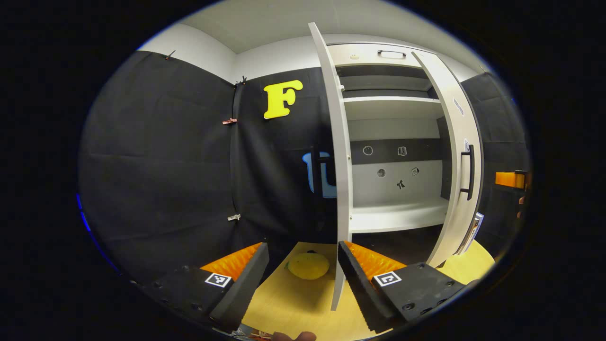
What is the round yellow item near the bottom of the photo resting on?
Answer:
It is resting on the light wooden surface.
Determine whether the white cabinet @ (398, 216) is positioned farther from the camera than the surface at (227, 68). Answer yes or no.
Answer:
no
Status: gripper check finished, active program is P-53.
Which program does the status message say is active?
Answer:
Program P-53.
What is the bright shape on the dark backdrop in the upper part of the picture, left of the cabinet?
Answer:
It is a yellow letter F.
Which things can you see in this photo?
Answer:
There is a white cabinet with its doors open, a yellow letter on a black backdrop, a wooden surface with a round yellow item on it, and two black and orange gripper fingers.
